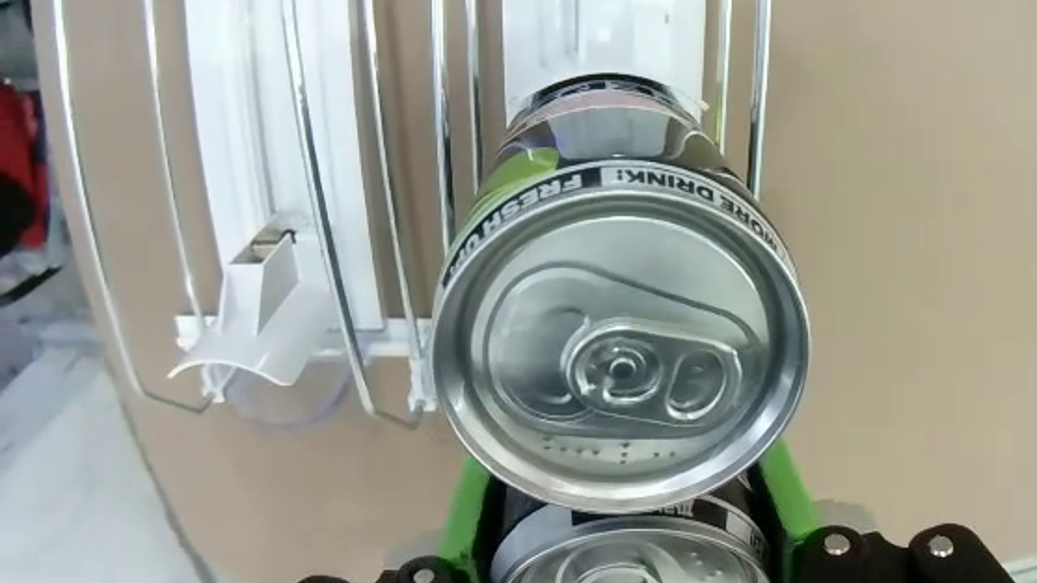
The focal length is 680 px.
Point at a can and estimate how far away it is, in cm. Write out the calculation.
Location: (622, 341)
Edge pixels: (449, 415), (753, 203)
Size in pixels = √((753 - 449)² + (415 - 203)²) = 371 px
Real size ≈ 5.2 cm
Depth = focal length · real size / size in pixels = 680 · 5.2 / 371 = 9.5 cm
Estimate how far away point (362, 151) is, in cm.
22.5
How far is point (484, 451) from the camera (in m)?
0.096
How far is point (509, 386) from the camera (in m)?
0.095
